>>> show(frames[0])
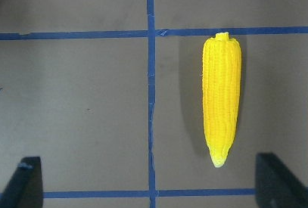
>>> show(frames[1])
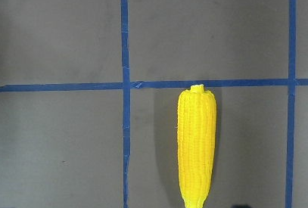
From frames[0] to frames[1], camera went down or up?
up
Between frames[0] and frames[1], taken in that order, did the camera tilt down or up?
up
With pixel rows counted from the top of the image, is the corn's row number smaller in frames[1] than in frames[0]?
no
